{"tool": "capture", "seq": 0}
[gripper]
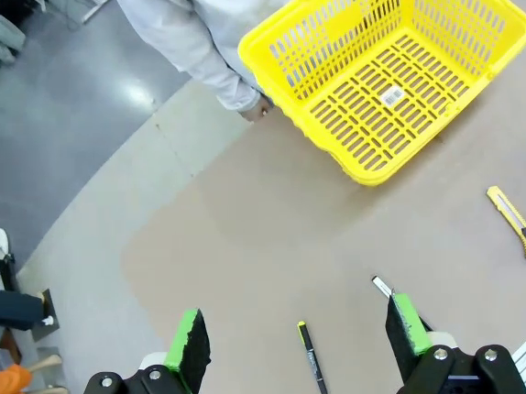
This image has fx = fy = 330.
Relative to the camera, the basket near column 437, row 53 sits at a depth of 19.9 inches.
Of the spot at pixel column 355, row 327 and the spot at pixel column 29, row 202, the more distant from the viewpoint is the spot at pixel column 29, row 202.
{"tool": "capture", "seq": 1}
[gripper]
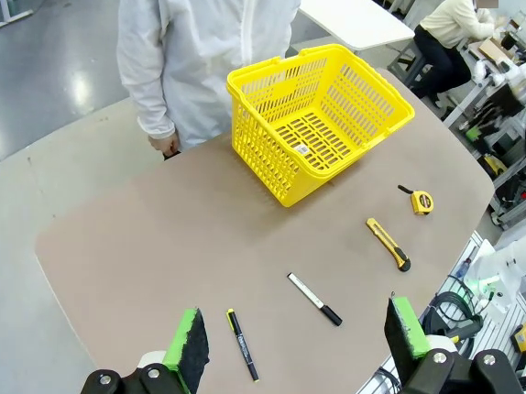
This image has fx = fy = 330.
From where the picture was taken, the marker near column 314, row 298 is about 23.5 inches away.
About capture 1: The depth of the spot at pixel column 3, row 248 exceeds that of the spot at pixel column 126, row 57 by 24.9 inches.
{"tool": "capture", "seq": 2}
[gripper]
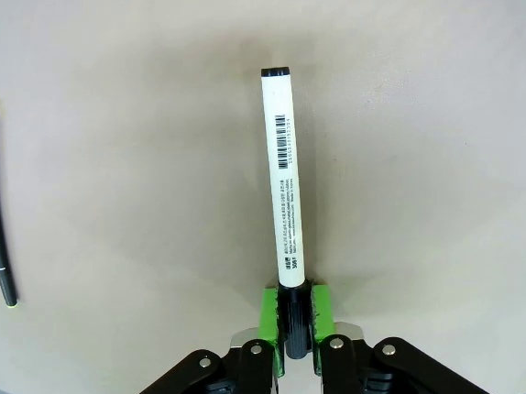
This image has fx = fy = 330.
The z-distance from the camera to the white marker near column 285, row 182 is 4.6 inches.
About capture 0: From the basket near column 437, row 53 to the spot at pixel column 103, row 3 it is 118.3 inches.
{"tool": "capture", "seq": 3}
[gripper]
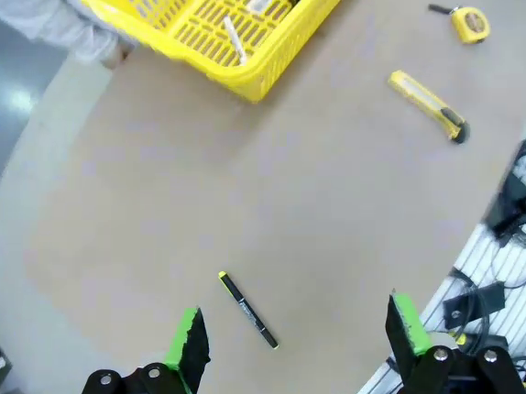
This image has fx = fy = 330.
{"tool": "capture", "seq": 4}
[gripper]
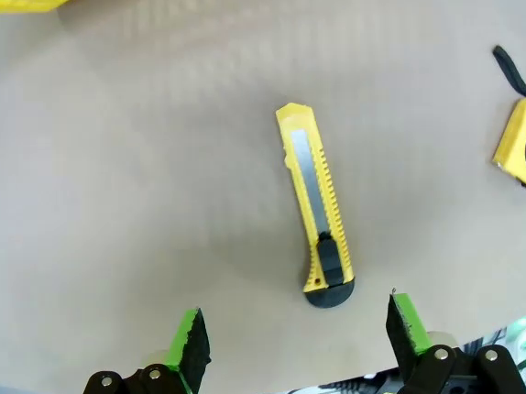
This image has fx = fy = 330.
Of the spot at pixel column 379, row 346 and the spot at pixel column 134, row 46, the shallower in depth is the spot at pixel column 134, row 46.
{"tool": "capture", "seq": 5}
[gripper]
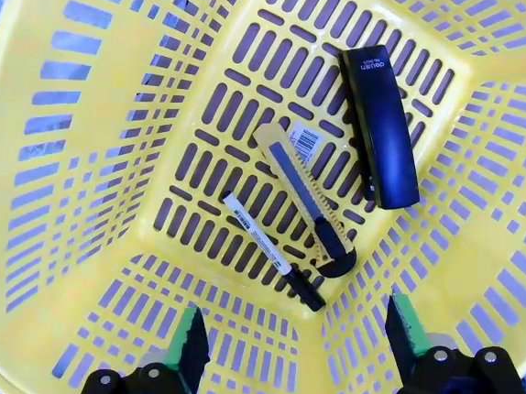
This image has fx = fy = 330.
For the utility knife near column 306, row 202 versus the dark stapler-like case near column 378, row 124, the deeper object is the utility knife.
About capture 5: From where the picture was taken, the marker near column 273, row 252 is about 10.7 inches away.
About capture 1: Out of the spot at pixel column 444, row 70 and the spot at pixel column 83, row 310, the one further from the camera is the spot at pixel column 444, row 70.
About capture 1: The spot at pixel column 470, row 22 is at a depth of 69.3 inches.
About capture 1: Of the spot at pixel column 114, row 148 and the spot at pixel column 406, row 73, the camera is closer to the spot at pixel column 114, row 148.
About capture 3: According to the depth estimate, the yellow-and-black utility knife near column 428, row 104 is 16.6 inches from the camera.
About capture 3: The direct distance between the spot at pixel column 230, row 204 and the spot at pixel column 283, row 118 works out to 5.5 inches.
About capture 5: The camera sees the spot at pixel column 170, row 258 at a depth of 11.2 inches.
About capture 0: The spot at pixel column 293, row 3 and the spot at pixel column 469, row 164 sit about 14.3 inches from each other.
